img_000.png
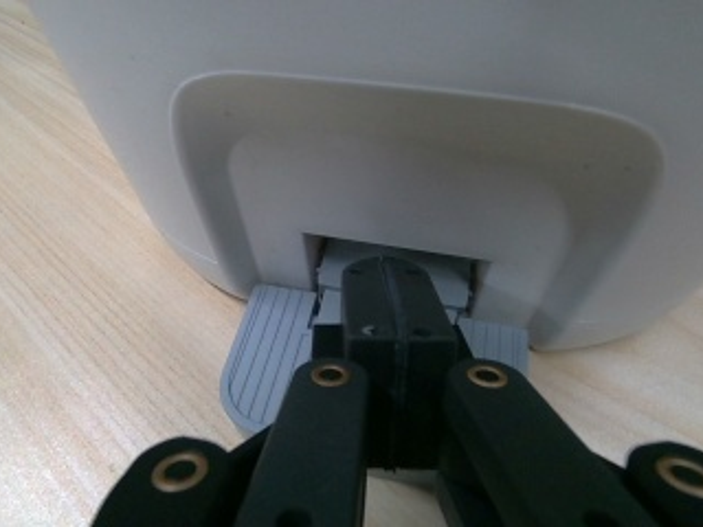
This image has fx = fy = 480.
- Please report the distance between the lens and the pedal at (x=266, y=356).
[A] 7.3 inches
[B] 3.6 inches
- B
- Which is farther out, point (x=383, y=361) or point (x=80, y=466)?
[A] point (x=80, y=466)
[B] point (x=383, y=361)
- A
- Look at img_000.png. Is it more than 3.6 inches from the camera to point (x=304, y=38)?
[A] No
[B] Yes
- A
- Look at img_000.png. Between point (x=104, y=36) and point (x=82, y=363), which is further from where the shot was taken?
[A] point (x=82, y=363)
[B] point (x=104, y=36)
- A
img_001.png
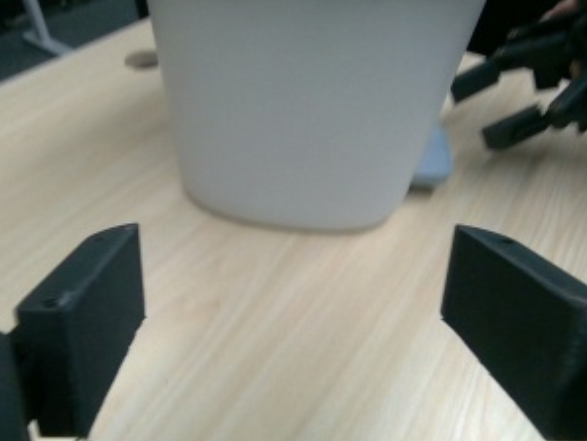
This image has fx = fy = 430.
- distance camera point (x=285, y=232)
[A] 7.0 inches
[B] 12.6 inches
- B
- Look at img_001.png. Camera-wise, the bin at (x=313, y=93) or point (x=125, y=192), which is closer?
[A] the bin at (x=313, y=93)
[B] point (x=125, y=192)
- A
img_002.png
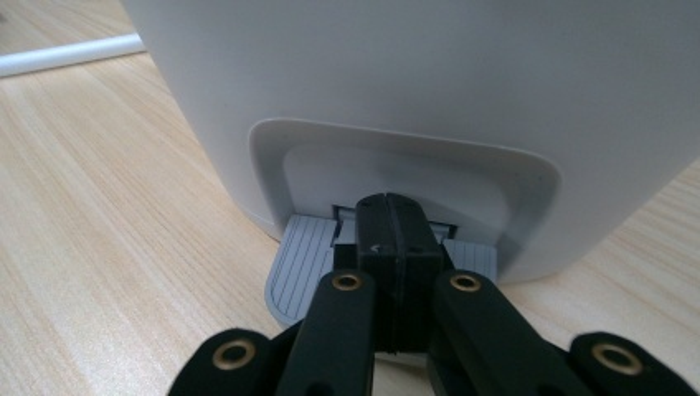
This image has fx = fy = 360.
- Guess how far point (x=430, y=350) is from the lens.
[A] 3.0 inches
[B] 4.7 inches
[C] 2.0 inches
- A
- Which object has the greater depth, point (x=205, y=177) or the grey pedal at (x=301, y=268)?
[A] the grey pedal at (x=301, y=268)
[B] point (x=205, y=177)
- B
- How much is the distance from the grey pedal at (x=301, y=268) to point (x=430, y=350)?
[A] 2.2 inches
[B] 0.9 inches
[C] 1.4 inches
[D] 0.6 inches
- C
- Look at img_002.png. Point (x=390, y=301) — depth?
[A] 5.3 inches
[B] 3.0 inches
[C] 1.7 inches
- B
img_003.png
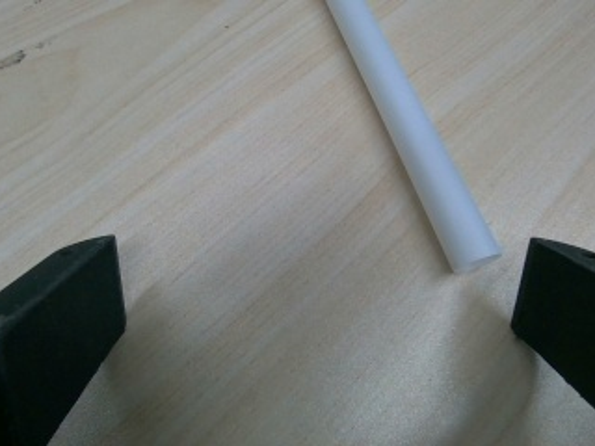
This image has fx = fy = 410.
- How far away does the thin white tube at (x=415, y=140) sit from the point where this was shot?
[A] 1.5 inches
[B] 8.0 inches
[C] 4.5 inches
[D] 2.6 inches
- C
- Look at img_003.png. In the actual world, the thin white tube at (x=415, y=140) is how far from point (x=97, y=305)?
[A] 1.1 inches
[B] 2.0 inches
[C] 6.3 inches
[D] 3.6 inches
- D
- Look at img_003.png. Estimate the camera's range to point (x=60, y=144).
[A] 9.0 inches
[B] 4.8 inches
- B
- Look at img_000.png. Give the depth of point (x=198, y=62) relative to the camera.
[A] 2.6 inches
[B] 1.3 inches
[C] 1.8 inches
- A
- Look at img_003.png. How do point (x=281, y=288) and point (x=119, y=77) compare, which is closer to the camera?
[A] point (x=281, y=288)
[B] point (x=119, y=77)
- A
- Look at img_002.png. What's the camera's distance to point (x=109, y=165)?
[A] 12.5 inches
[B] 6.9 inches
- B
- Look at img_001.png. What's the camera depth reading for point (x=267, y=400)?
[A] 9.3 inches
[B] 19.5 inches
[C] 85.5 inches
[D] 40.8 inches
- A
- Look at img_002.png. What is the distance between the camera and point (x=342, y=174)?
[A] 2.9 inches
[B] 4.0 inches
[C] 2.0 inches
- B
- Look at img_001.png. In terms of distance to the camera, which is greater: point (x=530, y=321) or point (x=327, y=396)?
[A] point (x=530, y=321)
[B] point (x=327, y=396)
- B
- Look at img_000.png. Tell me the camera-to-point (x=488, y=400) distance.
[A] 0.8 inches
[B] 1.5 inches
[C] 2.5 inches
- C
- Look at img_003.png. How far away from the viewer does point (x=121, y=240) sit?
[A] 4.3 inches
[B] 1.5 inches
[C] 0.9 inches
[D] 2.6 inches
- A
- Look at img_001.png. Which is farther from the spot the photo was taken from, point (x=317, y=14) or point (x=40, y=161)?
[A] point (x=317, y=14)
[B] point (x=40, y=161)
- B
